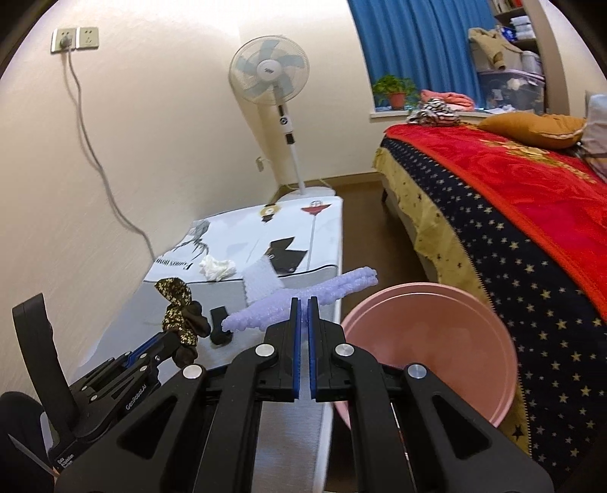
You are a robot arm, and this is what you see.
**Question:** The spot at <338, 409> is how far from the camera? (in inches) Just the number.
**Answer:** 7.7

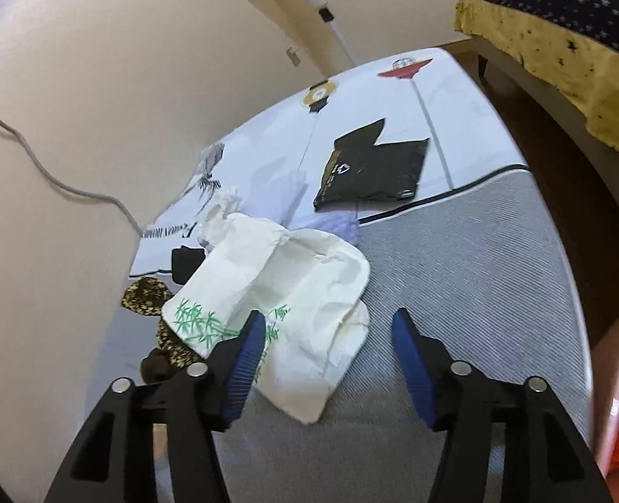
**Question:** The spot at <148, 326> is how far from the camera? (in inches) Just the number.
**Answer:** 10.2

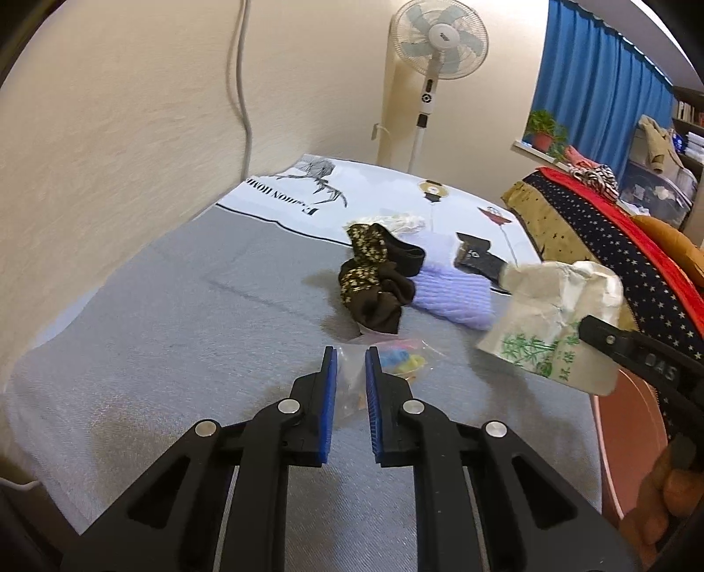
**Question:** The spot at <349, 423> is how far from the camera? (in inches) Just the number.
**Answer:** 6.1

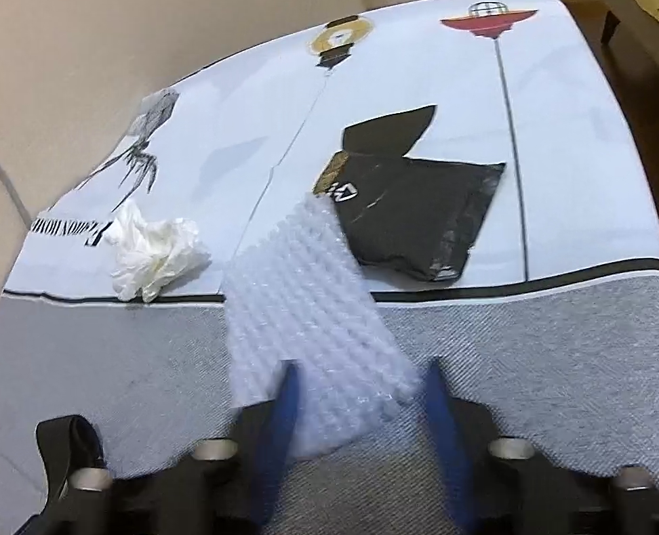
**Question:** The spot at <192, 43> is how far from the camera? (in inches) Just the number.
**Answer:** 22.0

